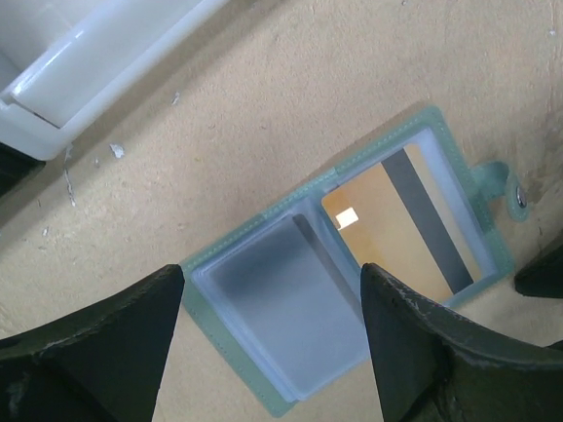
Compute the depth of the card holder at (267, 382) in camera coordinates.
21.0 centimeters.
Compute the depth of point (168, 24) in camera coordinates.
13.9 centimeters.
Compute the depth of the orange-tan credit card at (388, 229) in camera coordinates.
19.4 centimeters.
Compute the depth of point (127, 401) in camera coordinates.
9.7 centimeters.
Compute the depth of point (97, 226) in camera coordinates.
18.5 centimeters.
